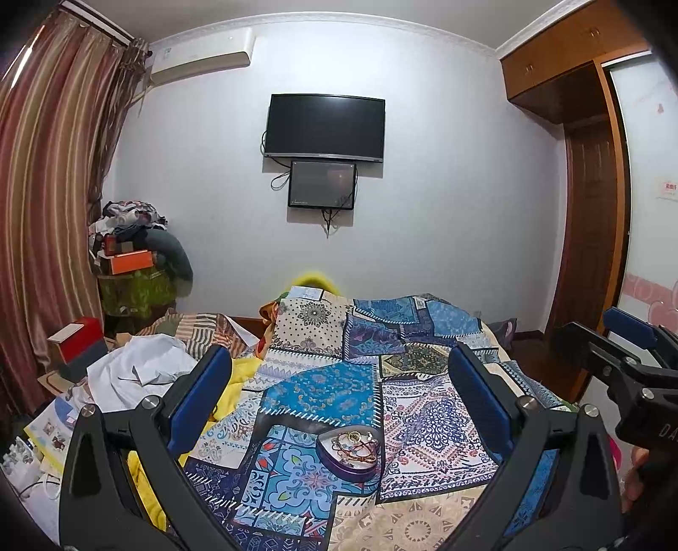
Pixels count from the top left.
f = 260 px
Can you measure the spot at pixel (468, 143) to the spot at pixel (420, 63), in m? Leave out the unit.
0.70
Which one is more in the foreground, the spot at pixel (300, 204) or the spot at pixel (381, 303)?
spot at pixel (381, 303)
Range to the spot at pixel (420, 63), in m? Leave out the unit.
1.37
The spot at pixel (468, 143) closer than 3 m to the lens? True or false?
true
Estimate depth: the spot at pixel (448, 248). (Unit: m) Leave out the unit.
1.70
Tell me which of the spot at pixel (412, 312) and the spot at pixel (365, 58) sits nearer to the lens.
spot at pixel (412, 312)
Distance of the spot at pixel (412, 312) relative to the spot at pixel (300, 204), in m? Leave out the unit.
0.93
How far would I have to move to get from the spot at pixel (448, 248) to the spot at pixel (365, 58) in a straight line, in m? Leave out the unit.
1.49
